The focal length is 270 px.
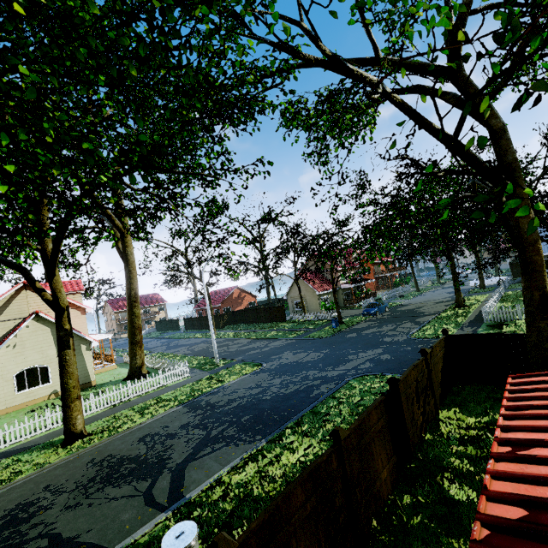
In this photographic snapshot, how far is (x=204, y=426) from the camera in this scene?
11.9 m

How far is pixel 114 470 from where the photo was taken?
32.0 feet

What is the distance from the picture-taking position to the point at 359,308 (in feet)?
130

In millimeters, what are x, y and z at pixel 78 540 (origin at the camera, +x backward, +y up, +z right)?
(-6918, -6734, -4940)

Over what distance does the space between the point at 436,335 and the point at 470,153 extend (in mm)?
14681

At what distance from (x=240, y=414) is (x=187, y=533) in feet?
24.0

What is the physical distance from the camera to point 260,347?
86.0 feet

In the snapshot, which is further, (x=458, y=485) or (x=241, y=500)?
(x=241, y=500)

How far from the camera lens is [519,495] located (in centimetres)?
180

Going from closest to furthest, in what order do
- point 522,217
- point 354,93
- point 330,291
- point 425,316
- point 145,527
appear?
point 145,527, point 522,217, point 354,93, point 425,316, point 330,291

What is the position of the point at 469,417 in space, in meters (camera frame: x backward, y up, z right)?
(-8.46, -4.43, 6.04)

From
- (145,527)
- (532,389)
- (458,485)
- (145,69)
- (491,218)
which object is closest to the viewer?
(491,218)

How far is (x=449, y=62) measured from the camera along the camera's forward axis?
8.75 meters

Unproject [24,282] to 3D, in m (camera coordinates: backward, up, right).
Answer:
(-23.70, -0.78, -21.59)

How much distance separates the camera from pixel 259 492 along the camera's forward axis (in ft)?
23.7

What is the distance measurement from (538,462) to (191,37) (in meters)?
12.6

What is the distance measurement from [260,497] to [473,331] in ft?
59.2

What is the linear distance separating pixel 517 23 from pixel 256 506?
9347mm

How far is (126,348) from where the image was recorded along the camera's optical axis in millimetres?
44688

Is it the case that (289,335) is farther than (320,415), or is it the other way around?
(289,335)

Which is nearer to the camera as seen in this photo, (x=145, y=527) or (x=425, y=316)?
(x=145, y=527)

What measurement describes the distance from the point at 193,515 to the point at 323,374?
9.96 metres

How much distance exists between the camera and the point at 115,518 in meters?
7.45
